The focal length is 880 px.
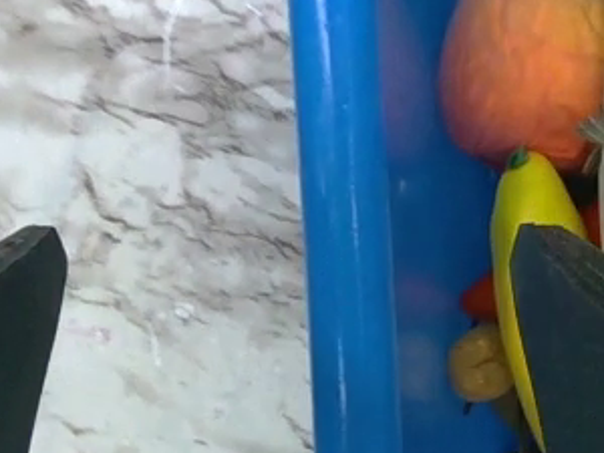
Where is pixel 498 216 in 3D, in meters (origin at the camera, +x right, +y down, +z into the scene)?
(0.050, -0.003, 0.221)

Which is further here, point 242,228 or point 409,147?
point 242,228

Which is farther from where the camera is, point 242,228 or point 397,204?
point 242,228

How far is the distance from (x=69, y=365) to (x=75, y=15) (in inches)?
5.11

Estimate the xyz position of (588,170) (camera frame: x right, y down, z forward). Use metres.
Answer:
(0.072, -0.014, 0.217)

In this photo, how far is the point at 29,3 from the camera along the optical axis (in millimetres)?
325

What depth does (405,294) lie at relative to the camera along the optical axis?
0.215 m

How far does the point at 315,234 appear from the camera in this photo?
17.6 cm

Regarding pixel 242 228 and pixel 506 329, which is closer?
pixel 506 329

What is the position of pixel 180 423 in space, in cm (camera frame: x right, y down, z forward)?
(-4.3, 7.0, 32.3)

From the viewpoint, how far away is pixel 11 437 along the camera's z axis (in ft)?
0.423

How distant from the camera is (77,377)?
33.1 cm

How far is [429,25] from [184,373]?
0.518 ft

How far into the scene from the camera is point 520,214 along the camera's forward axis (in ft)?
0.706

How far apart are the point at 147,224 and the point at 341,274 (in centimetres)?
16.1

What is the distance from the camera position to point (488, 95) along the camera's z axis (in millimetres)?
220

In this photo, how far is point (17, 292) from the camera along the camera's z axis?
129 mm

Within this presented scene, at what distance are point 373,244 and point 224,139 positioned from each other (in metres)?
0.147

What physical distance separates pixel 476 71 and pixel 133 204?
5.86 inches

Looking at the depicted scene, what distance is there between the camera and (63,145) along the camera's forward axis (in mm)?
326

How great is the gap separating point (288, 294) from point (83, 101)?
0.104 metres
